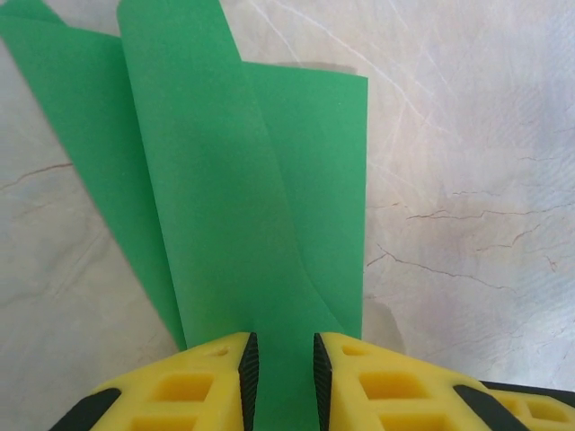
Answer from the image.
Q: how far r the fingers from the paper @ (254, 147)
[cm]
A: Roughly 5.3cm
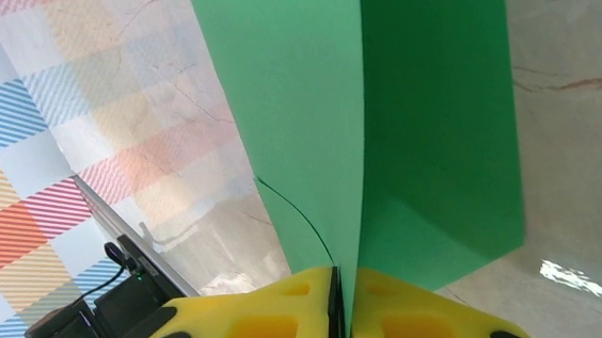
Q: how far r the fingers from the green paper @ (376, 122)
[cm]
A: Roughly 3.8cm
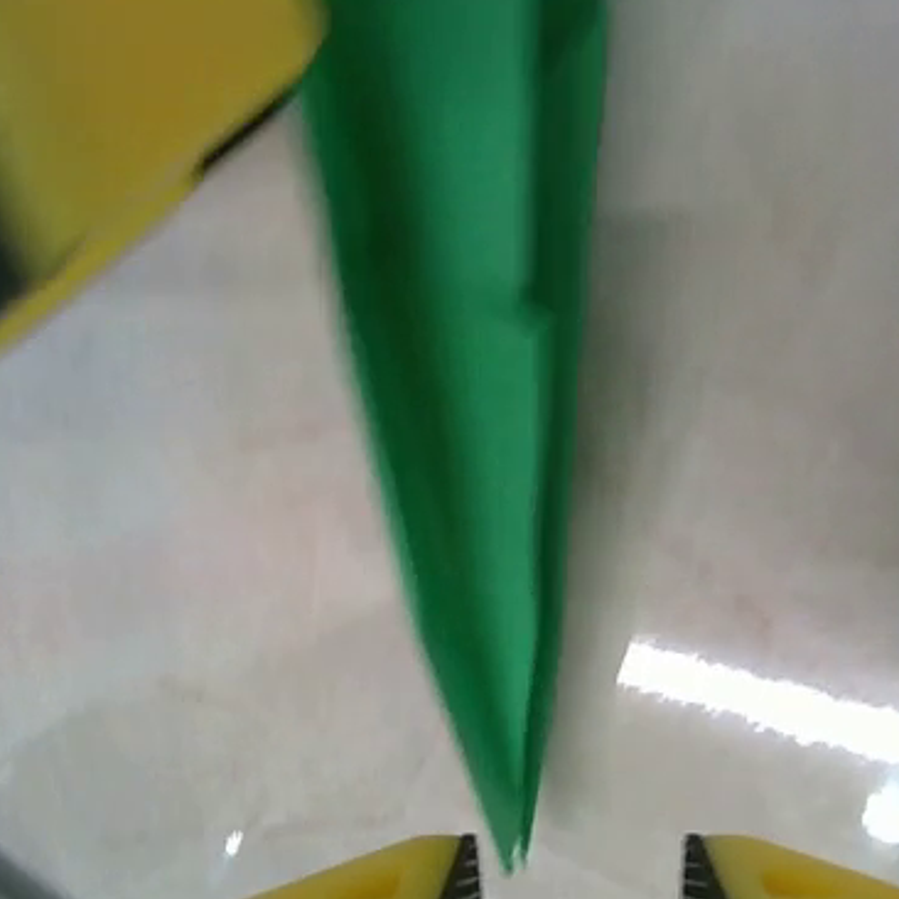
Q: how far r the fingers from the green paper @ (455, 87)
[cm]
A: Roughly 10.6cm
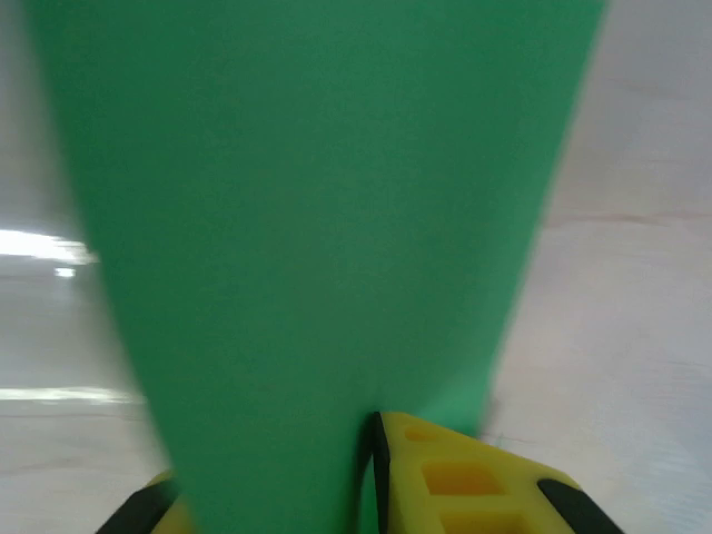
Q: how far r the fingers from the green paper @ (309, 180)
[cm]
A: Roughly 5.4cm
